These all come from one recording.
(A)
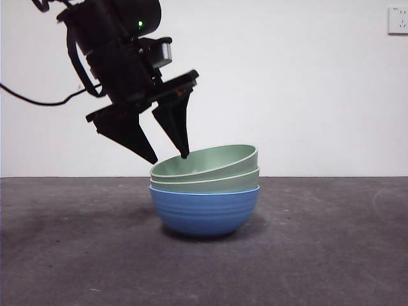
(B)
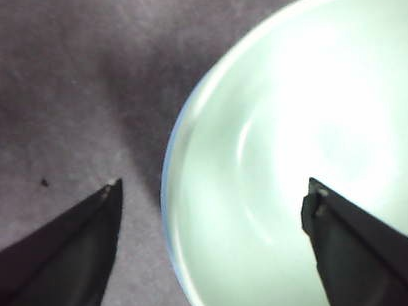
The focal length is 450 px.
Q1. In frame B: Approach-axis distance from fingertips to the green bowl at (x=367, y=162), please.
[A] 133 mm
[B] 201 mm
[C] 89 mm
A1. C

